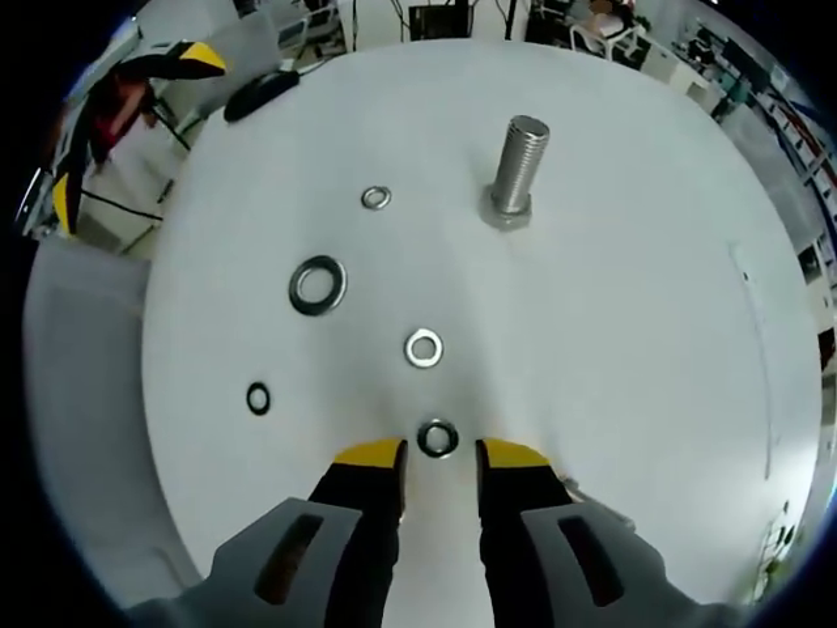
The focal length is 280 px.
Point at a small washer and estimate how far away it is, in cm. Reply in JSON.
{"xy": [425, 334], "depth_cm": 13.7}
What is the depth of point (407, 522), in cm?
11.1
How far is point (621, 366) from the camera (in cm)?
12.9
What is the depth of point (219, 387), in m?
0.131
